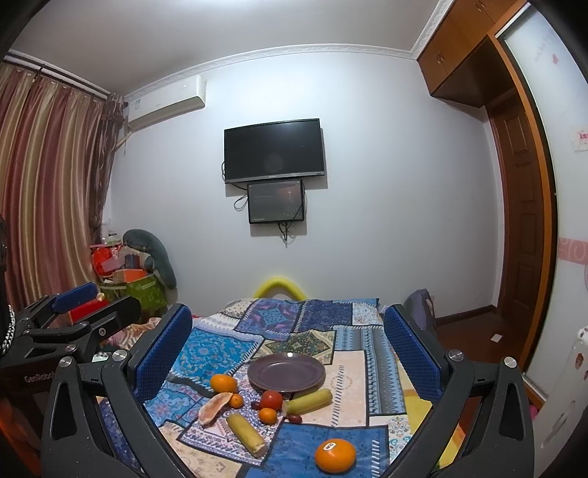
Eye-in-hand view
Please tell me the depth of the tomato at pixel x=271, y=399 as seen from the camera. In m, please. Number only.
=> 0.38
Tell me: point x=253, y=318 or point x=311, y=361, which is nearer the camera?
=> point x=311, y=361
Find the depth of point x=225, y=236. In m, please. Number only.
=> 1.68
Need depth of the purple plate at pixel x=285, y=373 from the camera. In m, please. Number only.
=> 0.52
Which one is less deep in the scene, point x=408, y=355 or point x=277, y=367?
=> point x=408, y=355
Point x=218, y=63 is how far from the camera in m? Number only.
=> 1.52
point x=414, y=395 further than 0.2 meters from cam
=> Yes
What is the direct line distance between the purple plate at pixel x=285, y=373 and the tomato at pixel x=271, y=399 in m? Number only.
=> 0.14
